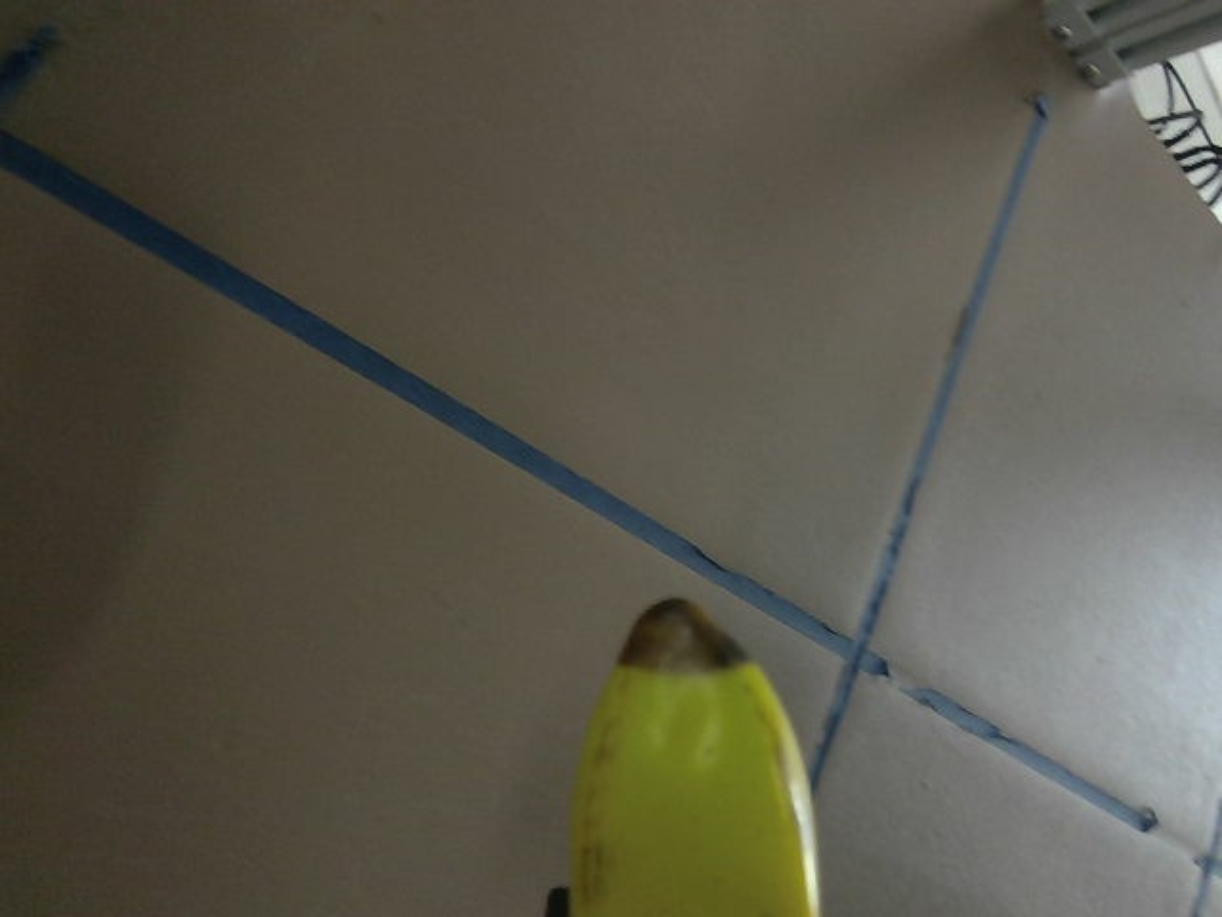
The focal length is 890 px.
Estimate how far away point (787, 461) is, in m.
0.37
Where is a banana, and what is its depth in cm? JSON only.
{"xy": [694, 816], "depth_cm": 15.5}
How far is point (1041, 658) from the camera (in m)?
0.43
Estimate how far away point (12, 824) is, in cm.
25.1
